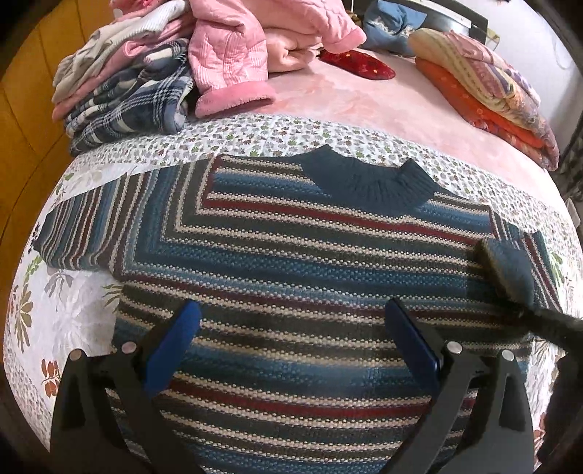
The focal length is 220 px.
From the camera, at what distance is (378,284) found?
20.3 centimetres

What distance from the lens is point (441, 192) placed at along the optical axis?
0.853 ft

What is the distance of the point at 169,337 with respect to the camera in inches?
3.04

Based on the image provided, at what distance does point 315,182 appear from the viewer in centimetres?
26.1

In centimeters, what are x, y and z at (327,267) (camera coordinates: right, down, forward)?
(3.4, 2.6, 21.2)

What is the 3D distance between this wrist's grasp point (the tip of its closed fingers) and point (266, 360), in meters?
0.078

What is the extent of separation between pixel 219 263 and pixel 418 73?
99.3cm

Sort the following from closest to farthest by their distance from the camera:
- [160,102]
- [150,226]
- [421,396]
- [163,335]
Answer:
[163,335] < [421,396] < [150,226] < [160,102]

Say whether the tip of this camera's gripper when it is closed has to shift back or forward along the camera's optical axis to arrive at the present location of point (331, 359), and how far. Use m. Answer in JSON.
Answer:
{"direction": "forward", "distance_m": 0.037}

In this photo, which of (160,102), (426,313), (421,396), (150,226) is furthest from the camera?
(160,102)

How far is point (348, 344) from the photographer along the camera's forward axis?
0.174 metres

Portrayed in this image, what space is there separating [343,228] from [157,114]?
37.2 centimetres

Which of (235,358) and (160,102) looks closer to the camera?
(235,358)

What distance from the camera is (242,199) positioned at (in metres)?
0.251

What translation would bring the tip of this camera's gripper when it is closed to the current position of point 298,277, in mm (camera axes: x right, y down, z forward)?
(6, 0, 77)

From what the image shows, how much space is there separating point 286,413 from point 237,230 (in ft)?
0.605

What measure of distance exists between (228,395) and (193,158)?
1.031ft

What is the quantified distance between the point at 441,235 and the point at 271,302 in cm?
21.1

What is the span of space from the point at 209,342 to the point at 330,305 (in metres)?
0.114

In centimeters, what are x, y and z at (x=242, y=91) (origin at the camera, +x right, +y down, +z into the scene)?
(-8.7, -26.1, 32.4)

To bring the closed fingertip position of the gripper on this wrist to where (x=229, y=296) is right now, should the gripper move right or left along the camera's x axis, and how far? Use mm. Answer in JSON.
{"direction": "left", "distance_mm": 59}

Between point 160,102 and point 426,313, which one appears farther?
point 160,102

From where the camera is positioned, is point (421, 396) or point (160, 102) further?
point (160, 102)

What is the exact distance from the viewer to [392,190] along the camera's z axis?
0.851 feet

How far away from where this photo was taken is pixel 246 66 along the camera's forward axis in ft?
1.110

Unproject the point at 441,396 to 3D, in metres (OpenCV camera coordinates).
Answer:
(0.043, 0.045, 0.042)

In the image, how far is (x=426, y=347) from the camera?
6.9 cm
